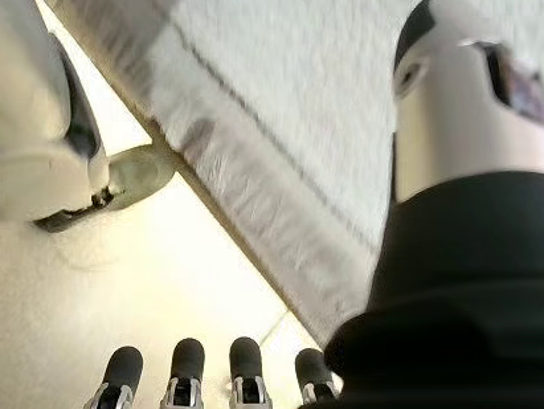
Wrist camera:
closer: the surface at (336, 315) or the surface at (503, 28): The surface at (503, 28).
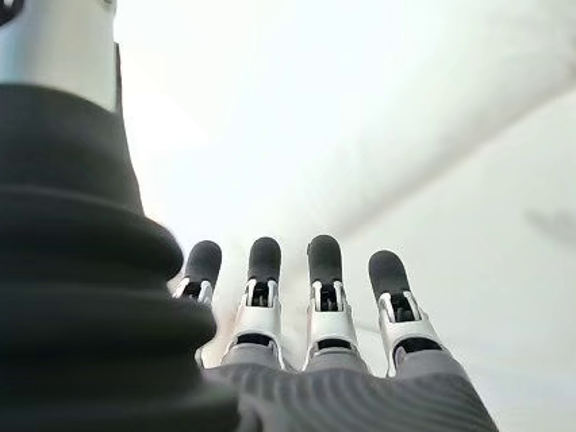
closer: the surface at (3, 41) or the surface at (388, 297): The surface at (3, 41).
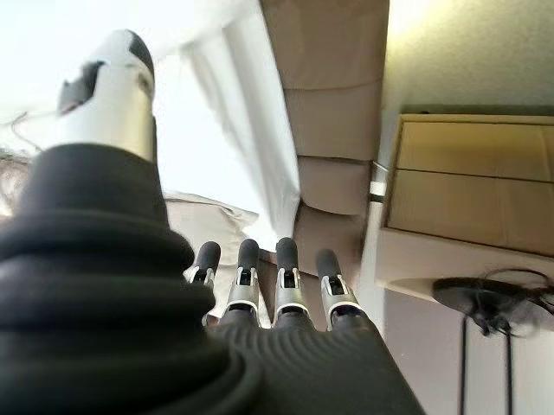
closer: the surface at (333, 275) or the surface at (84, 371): The surface at (84, 371).
